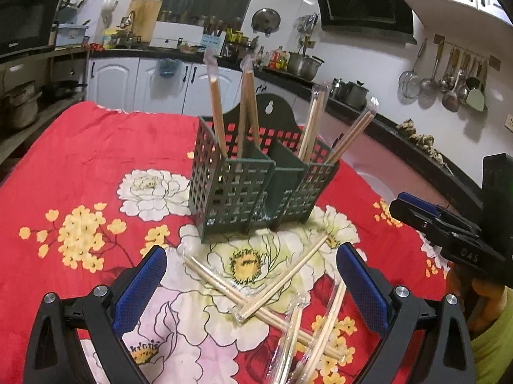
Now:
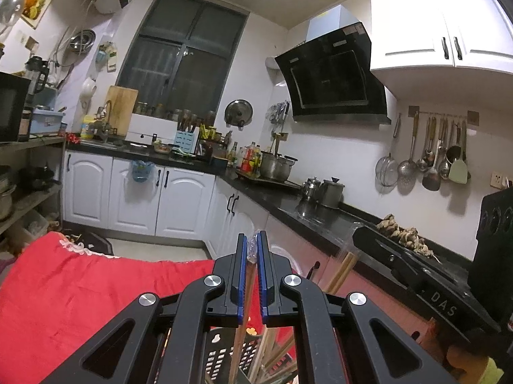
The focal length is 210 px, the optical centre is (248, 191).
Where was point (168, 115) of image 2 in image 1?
[194, 21]
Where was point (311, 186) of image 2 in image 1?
[337, 85]
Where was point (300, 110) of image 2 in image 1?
[329, 21]
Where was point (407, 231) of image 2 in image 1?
[425, 135]
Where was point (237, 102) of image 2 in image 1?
[264, 10]
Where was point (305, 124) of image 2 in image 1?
[332, 34]
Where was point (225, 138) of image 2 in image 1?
[252, 42]
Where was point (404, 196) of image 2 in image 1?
[423, 109]
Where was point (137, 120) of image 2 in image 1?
[161, 27]
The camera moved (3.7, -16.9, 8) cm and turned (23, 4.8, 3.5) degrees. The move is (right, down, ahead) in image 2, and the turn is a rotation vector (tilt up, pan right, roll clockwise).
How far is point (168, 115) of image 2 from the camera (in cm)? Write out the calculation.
Match in image 1: (194, 21)
Lens distortion: too large to triangulate
Estimated depth ≈ 192.9 cm
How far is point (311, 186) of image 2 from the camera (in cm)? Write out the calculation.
Match in image 1: (337, 85)
Lens distortion: too large to triangulate
Estimated depth ≈ 124.1 cm
